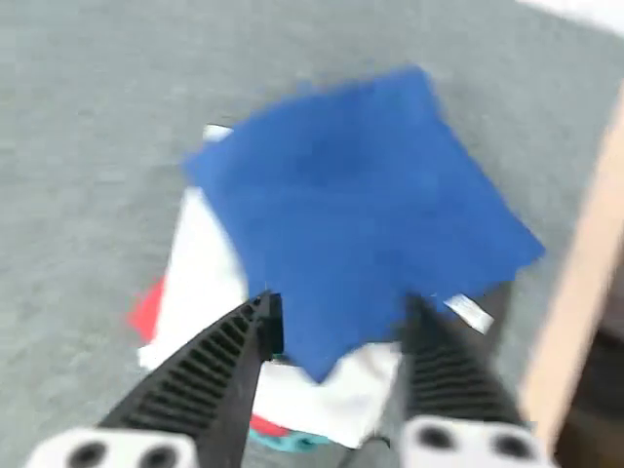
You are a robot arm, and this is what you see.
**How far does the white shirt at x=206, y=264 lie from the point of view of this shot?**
30.0 cm.

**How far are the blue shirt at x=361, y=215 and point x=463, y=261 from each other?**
7.1 cm.

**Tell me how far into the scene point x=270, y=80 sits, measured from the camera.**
34.4 cm.

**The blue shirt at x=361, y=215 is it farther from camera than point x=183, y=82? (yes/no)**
No.

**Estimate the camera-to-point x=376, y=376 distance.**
25.5 cm.

